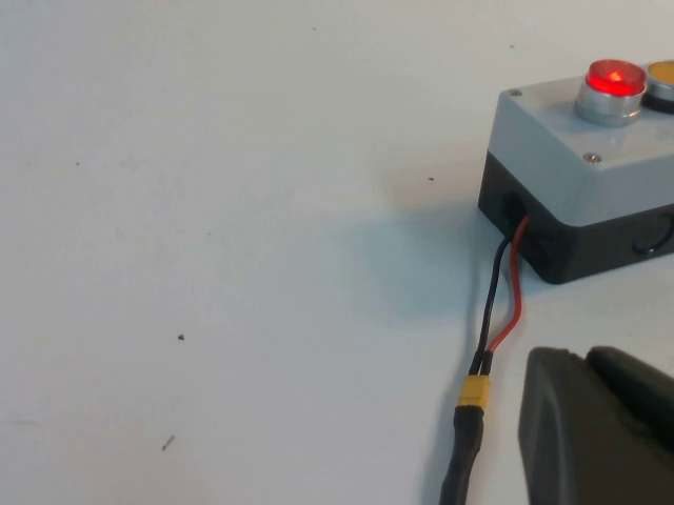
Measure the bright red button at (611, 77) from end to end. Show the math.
Physical size ≈ 2.3 cm
Opposite edges: (587, 75), (644, 80)
Apparent size = √((644 - 587)² + (80 - 75)²) = 57 px
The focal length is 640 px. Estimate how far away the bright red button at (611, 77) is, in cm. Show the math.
Depth = focal length · physical size / apparent size = 640 · 2.3 / 57 = 25.8 cm
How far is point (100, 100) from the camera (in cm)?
44.4
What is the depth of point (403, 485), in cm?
23.1
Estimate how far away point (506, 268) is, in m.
0.314
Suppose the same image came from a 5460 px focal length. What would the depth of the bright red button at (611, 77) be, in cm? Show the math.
Depth = focal length · physical size / apparent size = 5460 · 2.3 / 57 = 220.3 cm
